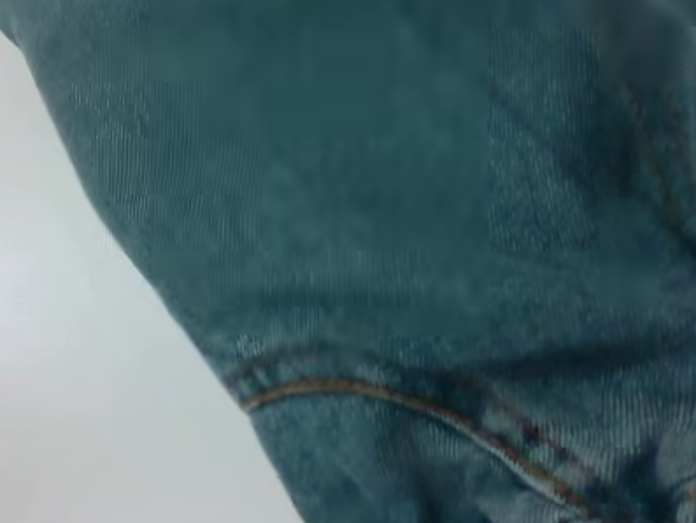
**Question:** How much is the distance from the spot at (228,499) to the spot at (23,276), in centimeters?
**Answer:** 8.6

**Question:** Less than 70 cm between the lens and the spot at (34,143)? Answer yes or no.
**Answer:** yes

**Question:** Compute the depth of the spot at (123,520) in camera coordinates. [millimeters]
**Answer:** 257

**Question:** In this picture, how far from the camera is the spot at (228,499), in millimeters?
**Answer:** 248

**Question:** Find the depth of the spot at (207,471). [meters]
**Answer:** 0.251

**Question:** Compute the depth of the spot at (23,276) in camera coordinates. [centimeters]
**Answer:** 28.2

